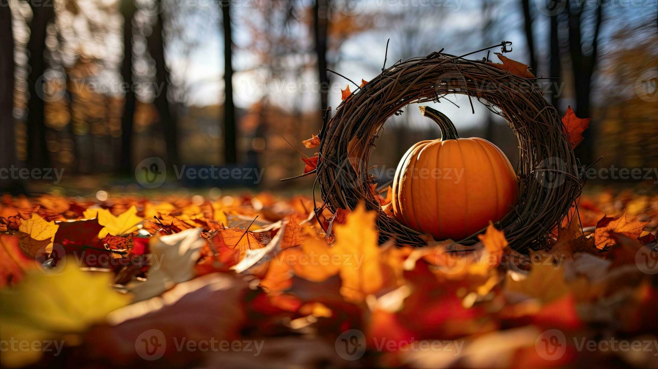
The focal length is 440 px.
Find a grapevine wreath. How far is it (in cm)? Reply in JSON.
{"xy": [434, 85], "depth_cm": 70.8}
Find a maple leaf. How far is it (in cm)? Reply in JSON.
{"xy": [359, 255], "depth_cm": 44.5}
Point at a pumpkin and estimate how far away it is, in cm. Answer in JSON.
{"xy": [453, 184], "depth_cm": 74.8}
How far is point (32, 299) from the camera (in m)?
0.352
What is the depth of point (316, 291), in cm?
41.6
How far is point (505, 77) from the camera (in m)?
0.683
